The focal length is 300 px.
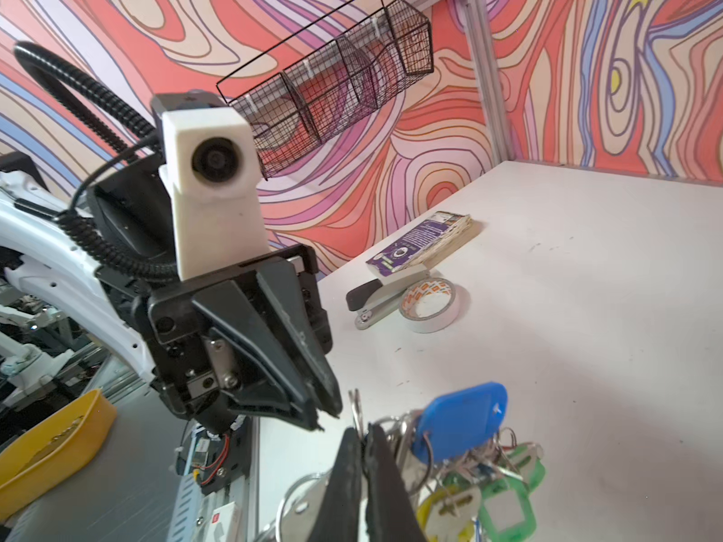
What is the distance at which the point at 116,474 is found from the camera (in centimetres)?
51.0

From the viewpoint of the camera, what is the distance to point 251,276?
16.1 cm

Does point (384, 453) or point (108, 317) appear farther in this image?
point (108, 317)

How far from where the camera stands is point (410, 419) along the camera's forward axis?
3.75 inches

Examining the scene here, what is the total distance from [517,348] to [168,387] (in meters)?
0.352

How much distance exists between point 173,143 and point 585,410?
1.206ft

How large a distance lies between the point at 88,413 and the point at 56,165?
1.461 feet

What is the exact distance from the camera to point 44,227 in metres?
0.281

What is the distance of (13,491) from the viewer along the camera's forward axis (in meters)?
0.529

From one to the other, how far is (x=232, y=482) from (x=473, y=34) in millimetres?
899

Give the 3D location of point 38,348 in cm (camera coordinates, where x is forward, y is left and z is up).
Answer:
(100.4, 108.3, -24.2)

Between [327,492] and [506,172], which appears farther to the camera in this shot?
[506,172]

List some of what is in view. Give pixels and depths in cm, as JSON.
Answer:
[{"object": "stapler", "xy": [383, 290], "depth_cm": 50.0}, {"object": "tape roll", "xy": [430, 305], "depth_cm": 46.6}]

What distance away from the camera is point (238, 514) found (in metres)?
0.356

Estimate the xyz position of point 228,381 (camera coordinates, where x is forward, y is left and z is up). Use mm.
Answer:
(156, 68, -53)

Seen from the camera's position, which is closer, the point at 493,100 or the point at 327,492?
the point at 327,492

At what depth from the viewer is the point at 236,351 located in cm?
15.4

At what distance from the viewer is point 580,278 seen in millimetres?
397
